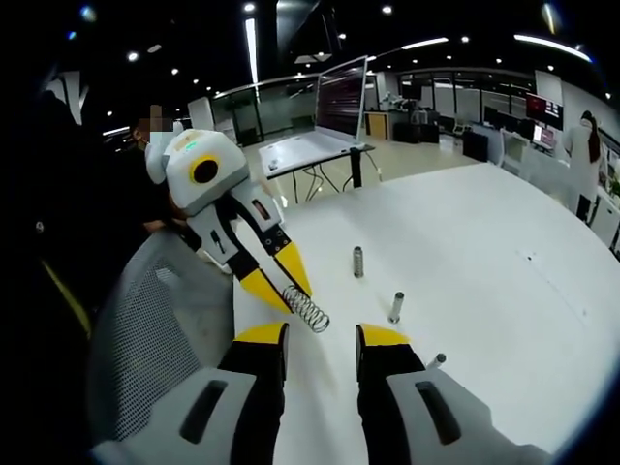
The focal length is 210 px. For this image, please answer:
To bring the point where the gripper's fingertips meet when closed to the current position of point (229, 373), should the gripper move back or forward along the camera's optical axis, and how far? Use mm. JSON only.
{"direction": "back", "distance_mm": 65}

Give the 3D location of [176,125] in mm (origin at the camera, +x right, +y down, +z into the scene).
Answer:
(-133, -105, 139)

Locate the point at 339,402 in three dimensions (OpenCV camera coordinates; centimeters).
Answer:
(2.5, 19.3, 17.9)

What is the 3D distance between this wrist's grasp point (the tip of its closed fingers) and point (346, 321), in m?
0.163

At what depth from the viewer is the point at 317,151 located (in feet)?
1.648

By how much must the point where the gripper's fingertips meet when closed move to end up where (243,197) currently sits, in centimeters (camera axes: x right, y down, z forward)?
(-7.6, -9.9, 6.1)

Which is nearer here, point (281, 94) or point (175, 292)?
point (175, 292)

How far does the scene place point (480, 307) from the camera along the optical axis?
0.232 meters

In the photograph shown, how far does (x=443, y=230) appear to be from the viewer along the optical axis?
0.397 metres

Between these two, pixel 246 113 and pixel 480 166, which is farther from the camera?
pixel 246 113

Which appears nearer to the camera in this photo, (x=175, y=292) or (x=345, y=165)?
(x=175, y=292)

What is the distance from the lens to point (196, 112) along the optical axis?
4354 millimetres

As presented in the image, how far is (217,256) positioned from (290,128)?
235.77 inches

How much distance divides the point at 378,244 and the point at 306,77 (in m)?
6.091

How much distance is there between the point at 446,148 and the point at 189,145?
200.15 inches

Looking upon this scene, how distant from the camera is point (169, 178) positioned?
0.126 metres

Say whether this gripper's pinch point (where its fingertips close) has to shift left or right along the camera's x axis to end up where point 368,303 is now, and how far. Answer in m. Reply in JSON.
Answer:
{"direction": "right", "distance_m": 0.072}

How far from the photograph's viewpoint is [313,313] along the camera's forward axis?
0.479ft

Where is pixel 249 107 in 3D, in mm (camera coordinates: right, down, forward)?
(-1947, -3672, 4770)

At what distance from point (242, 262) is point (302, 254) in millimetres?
246

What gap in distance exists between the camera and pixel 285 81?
4508 millimetres

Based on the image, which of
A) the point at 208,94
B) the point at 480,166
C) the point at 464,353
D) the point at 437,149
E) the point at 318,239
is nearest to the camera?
the point at 464,353

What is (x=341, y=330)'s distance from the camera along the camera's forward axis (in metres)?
0.262

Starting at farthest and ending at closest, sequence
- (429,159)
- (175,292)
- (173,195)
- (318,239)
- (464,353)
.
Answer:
1. (429,159)
2. (318,239)
3. (175,292)
4. (464,353)
5. (173,195)

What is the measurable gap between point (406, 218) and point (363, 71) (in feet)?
1.235

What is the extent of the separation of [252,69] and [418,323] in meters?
6.201

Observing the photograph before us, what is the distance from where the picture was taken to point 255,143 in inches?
209.48
